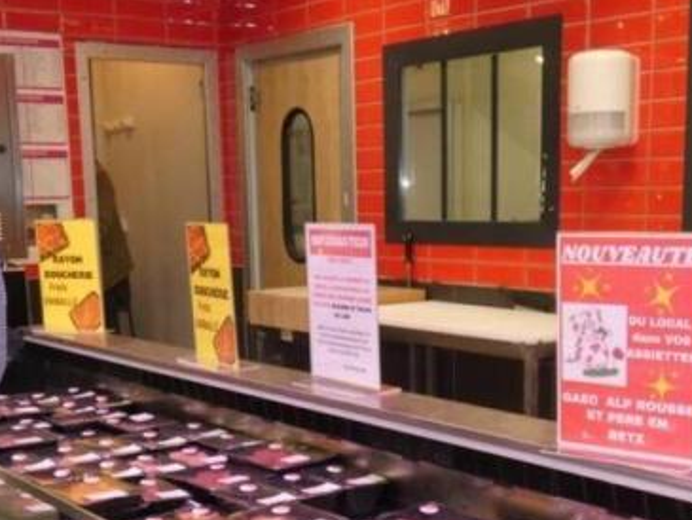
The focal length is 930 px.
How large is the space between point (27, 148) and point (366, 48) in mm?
2002

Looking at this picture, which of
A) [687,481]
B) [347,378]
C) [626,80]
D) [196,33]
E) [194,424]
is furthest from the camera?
[196,33]

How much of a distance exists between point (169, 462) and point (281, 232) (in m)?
3.79

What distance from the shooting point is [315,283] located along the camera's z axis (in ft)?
6.70

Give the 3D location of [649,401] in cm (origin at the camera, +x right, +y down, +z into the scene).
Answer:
(47, 22, 143)

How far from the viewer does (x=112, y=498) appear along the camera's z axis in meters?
1.98

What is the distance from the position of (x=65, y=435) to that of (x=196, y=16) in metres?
4.06

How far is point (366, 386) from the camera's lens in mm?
2045

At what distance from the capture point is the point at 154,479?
214 centimetres

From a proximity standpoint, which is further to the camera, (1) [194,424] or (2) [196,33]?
(2) [196,33]

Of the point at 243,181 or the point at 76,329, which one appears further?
the point at 243,181

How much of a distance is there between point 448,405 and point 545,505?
32 centimetres

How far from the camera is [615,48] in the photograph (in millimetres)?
3949

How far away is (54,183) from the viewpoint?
5435mm

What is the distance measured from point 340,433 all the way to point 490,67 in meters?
2.87

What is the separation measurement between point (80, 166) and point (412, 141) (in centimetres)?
200

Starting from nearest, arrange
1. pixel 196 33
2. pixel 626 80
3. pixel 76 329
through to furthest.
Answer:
1. pixel 76 329
2. pixel 626 80
3. pixel 196 33

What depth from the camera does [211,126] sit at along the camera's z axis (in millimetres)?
6217

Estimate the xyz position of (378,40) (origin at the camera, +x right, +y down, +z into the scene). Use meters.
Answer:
(0.18, -1.19, 5.08)

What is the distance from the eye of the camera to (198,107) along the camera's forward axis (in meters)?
6.22

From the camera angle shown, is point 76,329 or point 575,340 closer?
point 575,340

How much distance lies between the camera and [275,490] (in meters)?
2.01

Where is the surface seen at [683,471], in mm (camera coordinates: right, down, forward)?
(518, 325, 1415)
